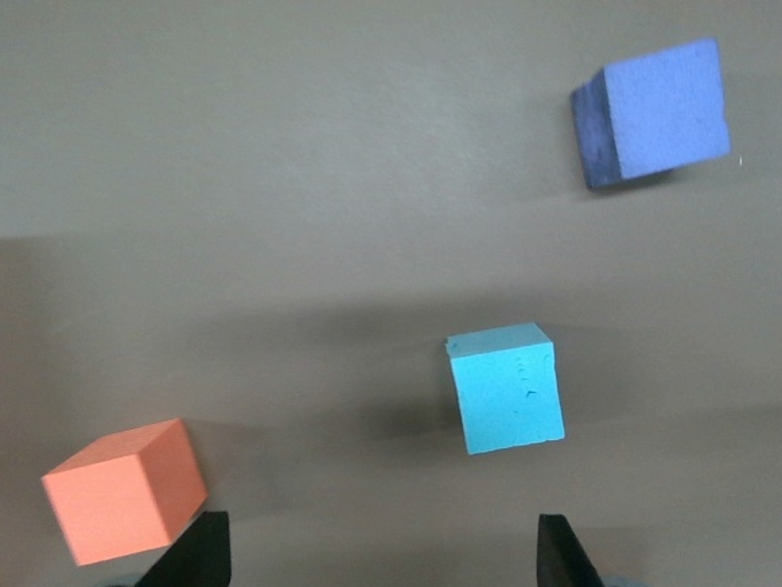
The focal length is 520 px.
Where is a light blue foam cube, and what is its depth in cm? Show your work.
Position in the image: (649, 115)
Edges: (637, 58), (666, 169)
Size in pixels = √((666 − 637)² + (169 − 58)²) = 115 px
True size ≈ 5.8 cm
Distance from the camera = focal length × true size / size in pixels = 520 × 5.8 / 115 = 26.2 cm
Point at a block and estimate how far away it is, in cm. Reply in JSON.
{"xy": [128, 492], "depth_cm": 31.1}
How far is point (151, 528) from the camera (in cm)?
31.6
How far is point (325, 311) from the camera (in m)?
0.350
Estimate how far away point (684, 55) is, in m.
0.264
